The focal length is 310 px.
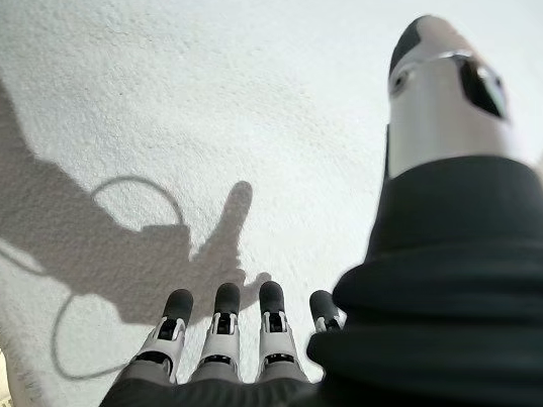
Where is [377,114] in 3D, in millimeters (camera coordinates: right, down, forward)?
(111, -92, 339)

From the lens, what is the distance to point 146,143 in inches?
10.60

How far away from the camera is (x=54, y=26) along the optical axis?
0.857ft

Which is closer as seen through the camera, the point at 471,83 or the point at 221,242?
the point at 471,83

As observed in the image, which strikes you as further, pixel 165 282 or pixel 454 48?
pixel 165 282

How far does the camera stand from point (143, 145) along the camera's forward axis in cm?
26.9

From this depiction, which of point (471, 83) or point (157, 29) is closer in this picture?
point (471, 83)

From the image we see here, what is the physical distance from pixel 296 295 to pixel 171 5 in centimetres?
27.9

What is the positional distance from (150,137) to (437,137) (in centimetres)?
25.2

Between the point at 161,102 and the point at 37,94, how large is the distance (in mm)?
110

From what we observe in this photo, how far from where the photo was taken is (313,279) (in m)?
0.290

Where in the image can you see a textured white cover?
(182, 91)

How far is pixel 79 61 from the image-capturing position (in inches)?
10.46

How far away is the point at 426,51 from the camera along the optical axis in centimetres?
7.2

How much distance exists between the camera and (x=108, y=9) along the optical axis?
0.263 meters

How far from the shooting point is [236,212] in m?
0.280

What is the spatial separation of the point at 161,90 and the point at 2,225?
192mm

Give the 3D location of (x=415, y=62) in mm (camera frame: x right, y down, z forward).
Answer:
(31, -31, 73)
